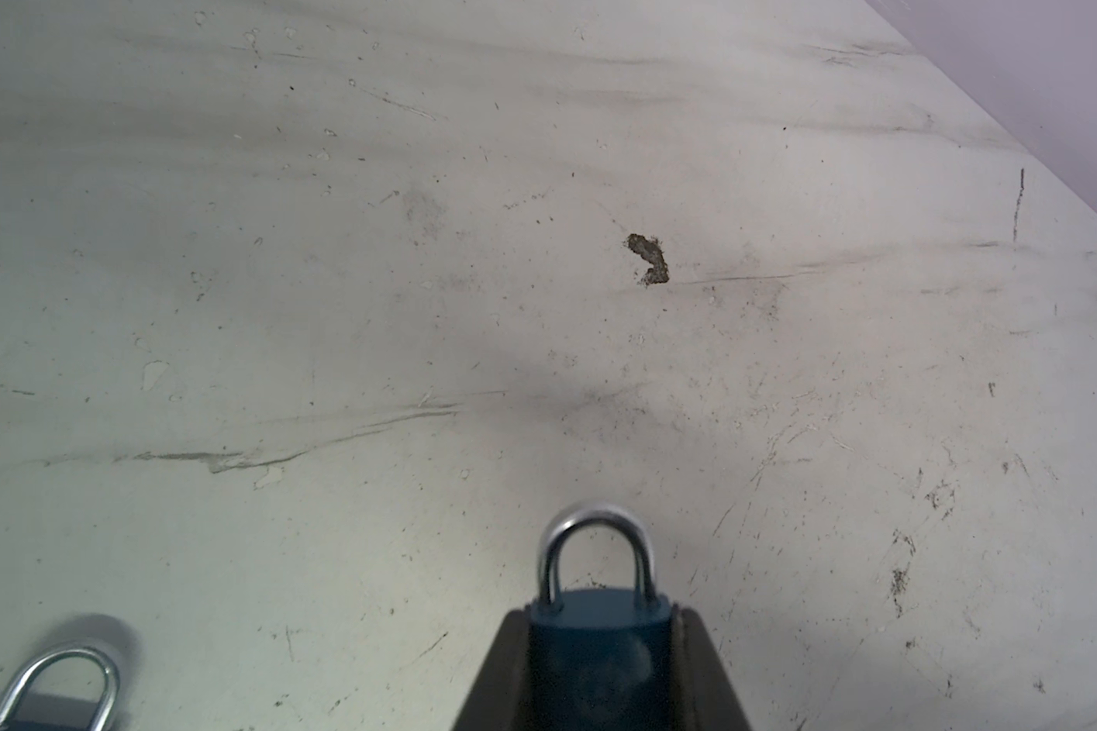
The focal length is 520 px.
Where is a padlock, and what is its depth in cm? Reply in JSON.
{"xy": [599, 632], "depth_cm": 8.2}
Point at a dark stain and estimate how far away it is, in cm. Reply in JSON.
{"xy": [646, 245], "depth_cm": 29.6}
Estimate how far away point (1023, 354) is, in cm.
42.5
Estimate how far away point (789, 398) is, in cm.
32.2
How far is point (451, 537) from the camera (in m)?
0.23
